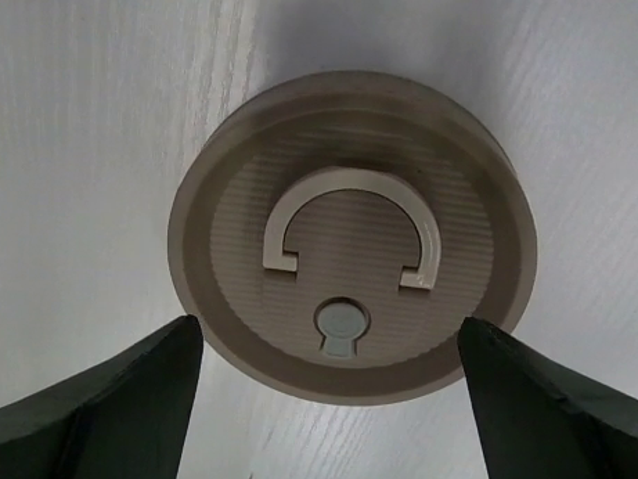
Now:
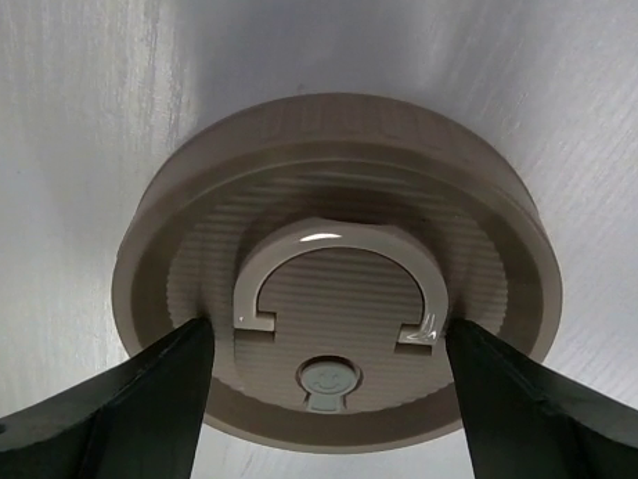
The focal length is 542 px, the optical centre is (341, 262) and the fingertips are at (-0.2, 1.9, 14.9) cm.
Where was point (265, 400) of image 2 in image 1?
[287, 349]
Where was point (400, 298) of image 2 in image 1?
[401, 240]
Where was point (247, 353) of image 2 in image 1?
[272, 293]
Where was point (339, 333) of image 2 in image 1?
[351, 274]
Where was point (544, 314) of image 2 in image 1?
[523, 260]
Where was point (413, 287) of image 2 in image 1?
[411, 229]
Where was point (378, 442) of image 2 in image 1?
[386, 393]
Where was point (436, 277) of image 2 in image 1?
[430, 221]
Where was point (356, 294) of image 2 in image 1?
[365, 234]
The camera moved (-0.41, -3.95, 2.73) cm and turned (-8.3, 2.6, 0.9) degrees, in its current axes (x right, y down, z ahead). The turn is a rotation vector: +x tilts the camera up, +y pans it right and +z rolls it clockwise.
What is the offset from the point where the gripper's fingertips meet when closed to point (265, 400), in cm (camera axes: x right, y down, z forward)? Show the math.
Same point in image 1: (287, 349)
Lens distortion: small
Without the rotation = (287, 349) rotated by (8.3, -2.6, -0.9) degrees = (264, 271)
Disparity in y = 271 - 400 = -129 px
Pixels from centre = 271 - 262 = 9 px
Depth = (focal length · move down - pixels from centre · move ahead) / disparity = (542 · (-3.95) - 9 · 2.73) / (-129) = (-2140.9 - 24.57) / (-129) = -2165.47 / (-129) = 16.8 cm
Right of the camera = (x - centre x) · depth / focal length = (265 - 341) · 16.8 / 542 = -2.4 cm
Down from the camera = (y - centre y) · depth / focal length = (400 - 262) · 16.8 / 542 = 4.3 cm
Offset = (right, down, depth) - fingertips = (-2.4, 4.3, 16.8) - (-0.2, 1.9, 14.9) = (-2.2, 2.4, 1.9) cm
Between the fingers? no
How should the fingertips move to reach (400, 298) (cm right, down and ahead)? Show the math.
Same point in image 1: (401, 240)
Lens distortion: small
Without the rotation = (401, 240) rotated by (8.3, -2.6, -0.9) degrees = (376, 160)
Disparity in y = 160 - 298 = -138 px
Pixels from centre = 160 - 262 = -102 px
Depth = (focal length · move down - pixels from centre · move ahead) / disparity = (542 · (-3.95) - (-102) · 2.73) / (-138) = (-2140.9 - (-278.46)) / (-138) = -1862.44 / (-138) = 13.5 cm
Right of the camera = (x - centre x) · depth / focal length = (400 - 341) · 13.5 / 542 = 1.5 cm
Down from the camera = (y - centre y) · depth / focal length = (298 - 262) · 13.5 / 542 = 0.9 cm
Offset = (right, down, depth) - fingertips = (1.5, 0.9, 13.5) - (-0.2, 1.9, 14.9) = (1.7, -1.0, -1.4) cm
Between the fingers? maybe
